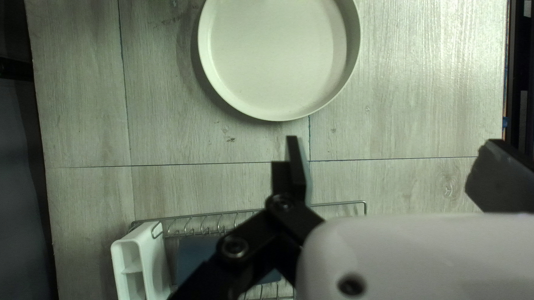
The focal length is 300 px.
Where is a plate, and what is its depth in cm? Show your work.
Location: (281, 56)
Edges: (200, 60), (356, 60)
Size in pixels = 356 - 200 = 156 px
Physical size ≈ 24.1 cm
Distance from the camera = focal length × physical size / size in pixels = 300 × 24.1 / 156 = 46.3 cm
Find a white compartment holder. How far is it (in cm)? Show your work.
Location: (153, 264)
Edges: (113, 267), (166, 259)
Size in pixels = √((166 - 113)² + (267 - 259)²) = 54 px
Physical size ≈ 8.8 cm
Distance from the camera = focal length × physical size / size in pixels = 300 × 8.8 / 54 = 48.9 cm
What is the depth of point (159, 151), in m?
0.51
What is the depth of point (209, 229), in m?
0.52
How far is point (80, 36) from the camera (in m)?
0.50
